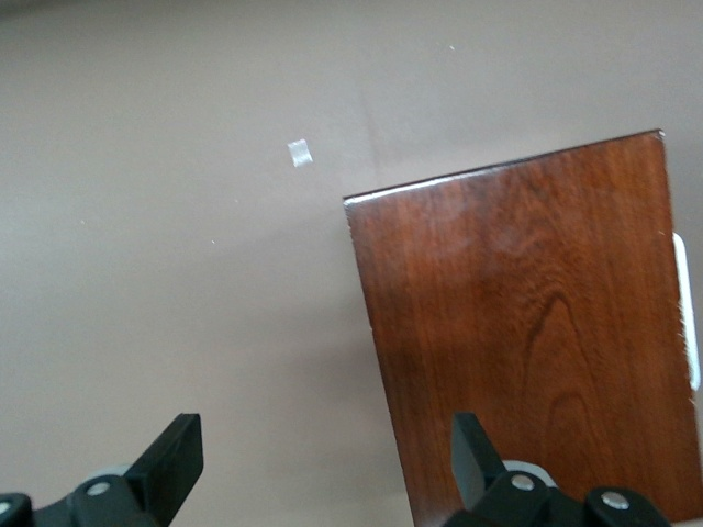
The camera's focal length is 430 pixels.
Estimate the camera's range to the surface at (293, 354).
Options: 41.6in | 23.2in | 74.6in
23.2in

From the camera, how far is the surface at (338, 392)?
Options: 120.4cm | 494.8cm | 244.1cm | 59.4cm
59.4cm

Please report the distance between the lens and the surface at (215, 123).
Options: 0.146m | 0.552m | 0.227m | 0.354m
0.552m

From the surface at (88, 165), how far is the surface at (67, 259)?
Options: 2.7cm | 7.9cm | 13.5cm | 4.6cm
13.5cm

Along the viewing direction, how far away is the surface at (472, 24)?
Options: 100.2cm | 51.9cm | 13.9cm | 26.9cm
51.9cm

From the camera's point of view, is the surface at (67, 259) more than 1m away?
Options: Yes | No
No

